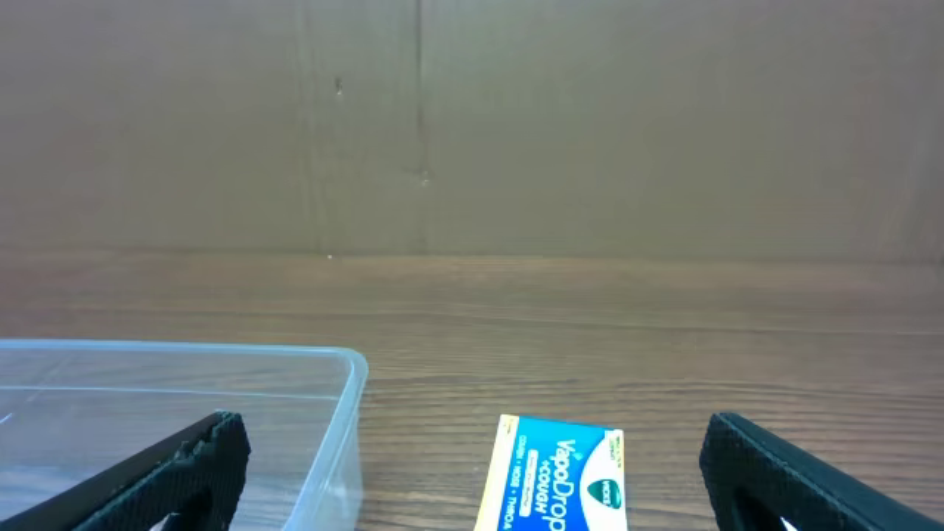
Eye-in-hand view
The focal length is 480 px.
Relative to the jaws, the side-to-side position of the container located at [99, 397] is twenty-four centimetres to the left.
Measured from the camera, the container is thirty centimetres away.
